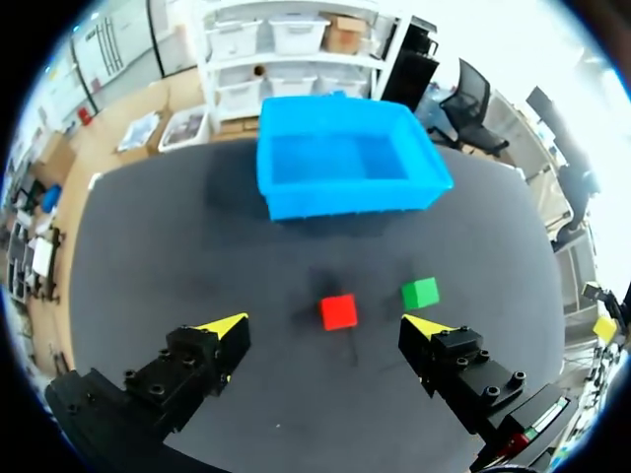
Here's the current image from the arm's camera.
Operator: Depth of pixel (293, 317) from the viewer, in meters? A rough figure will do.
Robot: 0.21 m
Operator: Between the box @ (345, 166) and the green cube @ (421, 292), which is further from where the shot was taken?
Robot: The box
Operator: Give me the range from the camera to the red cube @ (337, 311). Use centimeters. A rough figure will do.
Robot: 19 cm
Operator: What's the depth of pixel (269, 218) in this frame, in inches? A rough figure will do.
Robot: 10 in
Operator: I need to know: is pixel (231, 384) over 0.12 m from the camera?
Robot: Yep
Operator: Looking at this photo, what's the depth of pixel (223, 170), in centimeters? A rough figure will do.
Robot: 26 cm
